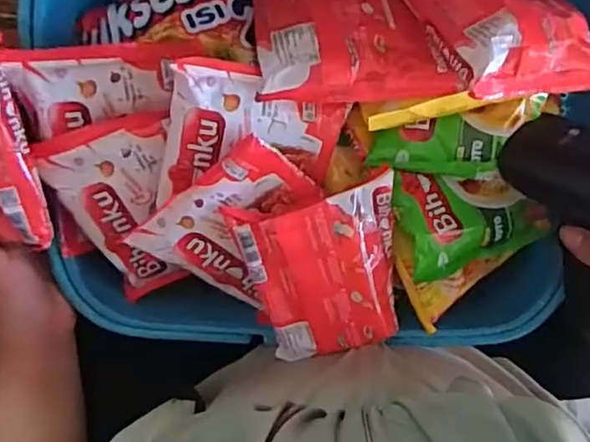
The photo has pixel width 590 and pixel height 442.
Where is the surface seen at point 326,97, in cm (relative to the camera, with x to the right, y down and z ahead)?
(1.9, -7.3, 36.4)

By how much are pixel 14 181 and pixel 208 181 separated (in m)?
0.115

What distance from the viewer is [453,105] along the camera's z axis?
0.375 meters

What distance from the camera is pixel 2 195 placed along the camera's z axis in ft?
1.207

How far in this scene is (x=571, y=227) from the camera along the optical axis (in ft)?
1.216

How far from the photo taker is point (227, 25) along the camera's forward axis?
1.348ft

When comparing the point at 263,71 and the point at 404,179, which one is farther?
the point at 404,179

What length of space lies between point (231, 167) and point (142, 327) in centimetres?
16.0

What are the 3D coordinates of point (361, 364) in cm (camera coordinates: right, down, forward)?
(4.7, 10.0, 41.2)

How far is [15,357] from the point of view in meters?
0.423

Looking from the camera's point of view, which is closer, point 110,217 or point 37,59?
point 37,59

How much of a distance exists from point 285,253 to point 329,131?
8.2 centimetres

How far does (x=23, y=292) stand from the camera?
16.57 inches

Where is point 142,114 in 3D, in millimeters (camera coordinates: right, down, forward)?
(-93, -65, 382)

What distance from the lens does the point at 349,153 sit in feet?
1.387

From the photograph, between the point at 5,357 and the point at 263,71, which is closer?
the point at 263,71

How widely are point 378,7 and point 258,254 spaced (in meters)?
0.175

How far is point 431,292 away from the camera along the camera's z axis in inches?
17.24

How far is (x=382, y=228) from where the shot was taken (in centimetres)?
39.3

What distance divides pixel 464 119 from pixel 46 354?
334mm

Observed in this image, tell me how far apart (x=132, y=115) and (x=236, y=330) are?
0.584 feet
